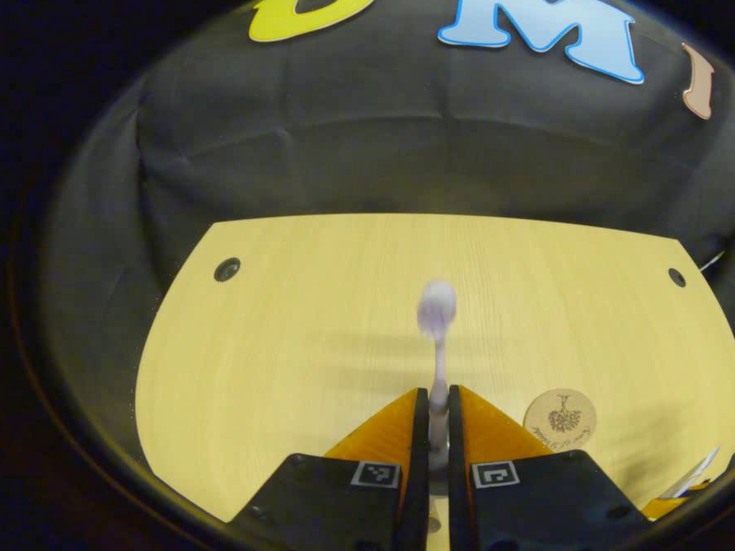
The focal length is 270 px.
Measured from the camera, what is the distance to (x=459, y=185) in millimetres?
485

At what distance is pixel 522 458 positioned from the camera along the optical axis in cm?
5.2

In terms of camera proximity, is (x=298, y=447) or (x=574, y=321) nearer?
(x=298, y=447)

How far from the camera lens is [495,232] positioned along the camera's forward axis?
0.434 m

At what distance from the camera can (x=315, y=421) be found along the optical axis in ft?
0.838

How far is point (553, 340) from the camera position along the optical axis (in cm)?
27.1

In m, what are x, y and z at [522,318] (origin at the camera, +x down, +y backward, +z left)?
(0.068, -0.306, -0.209)

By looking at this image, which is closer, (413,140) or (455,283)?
(455,283)

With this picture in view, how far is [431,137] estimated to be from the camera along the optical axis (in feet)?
1.396

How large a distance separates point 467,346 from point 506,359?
0.053 m

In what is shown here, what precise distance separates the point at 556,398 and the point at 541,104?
0.557 m

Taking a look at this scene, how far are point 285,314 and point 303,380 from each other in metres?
0.114

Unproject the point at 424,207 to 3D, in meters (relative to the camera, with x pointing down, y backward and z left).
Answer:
(-0.169, -0.538, -0.119)

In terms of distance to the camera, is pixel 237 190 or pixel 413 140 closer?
pixel 413 140

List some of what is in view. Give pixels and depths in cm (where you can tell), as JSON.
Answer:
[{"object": "yellow desktop", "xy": [299, 340], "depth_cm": 33.3}, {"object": "pale toothbrush", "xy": [437, 324]}, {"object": "coaster", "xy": [560, 420], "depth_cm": 19.5}]

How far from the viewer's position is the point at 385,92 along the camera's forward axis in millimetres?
375

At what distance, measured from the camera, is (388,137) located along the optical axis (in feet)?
1.463

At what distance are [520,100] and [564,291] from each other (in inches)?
16.06
